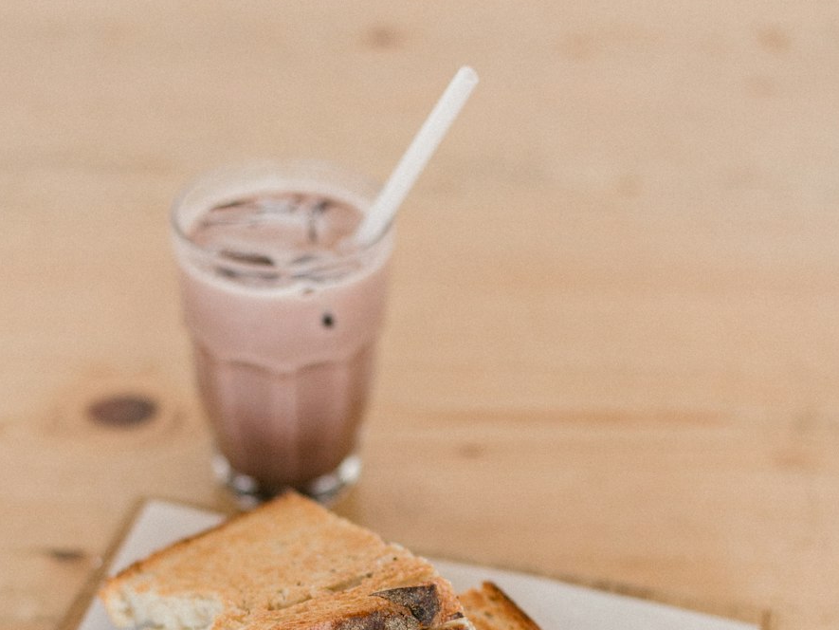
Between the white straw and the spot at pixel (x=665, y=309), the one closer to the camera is the white straw.
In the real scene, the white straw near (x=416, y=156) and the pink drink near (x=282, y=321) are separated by 0.090 metres, point to point.
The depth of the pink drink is 0.896 metres.
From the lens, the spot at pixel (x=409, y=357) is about 1.064 metres away.
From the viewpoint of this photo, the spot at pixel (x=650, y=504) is 0.971 metres away.
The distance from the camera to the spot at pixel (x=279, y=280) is 0.885 metres.
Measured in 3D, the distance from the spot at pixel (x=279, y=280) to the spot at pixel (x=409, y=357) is 0.188 metres.
